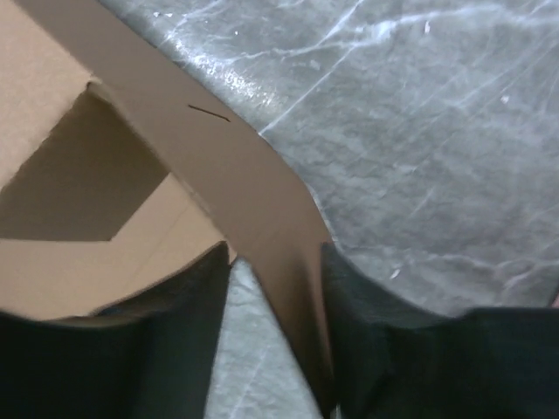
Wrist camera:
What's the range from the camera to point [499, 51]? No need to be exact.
10in.
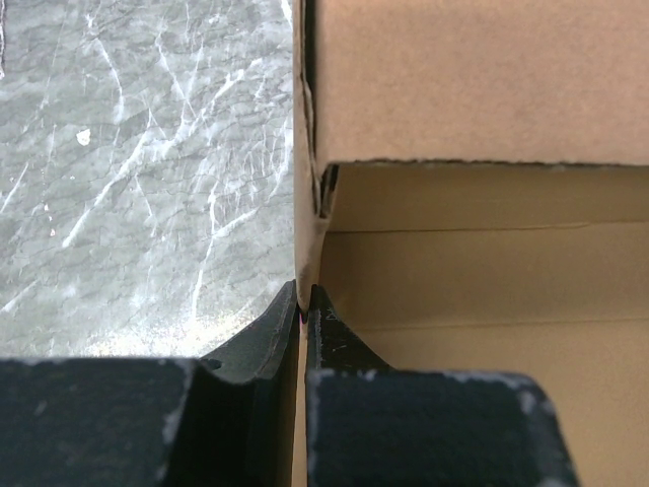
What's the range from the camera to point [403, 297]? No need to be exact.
9in.
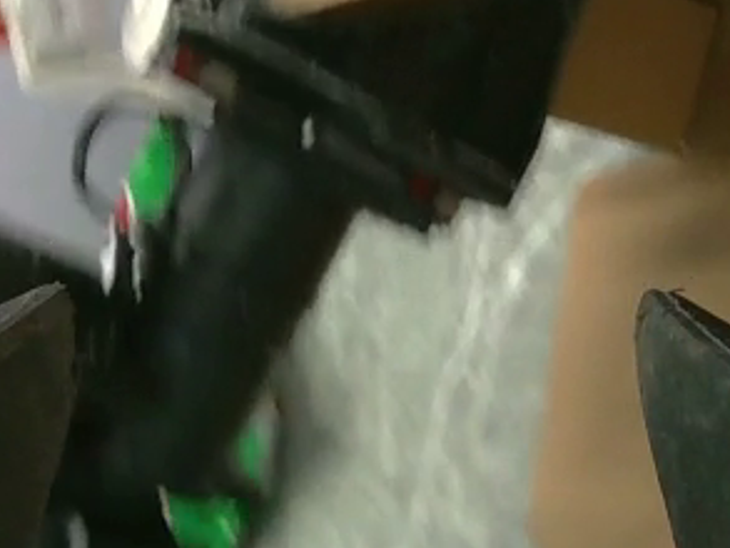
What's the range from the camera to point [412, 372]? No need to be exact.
20in.
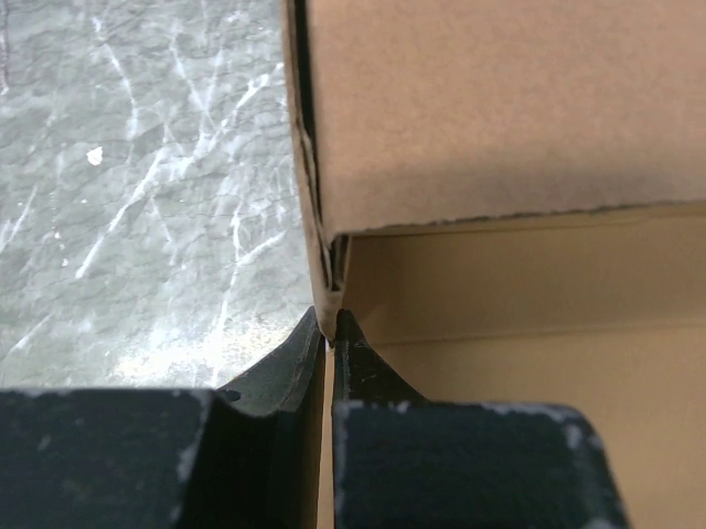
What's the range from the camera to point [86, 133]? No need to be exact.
9in.
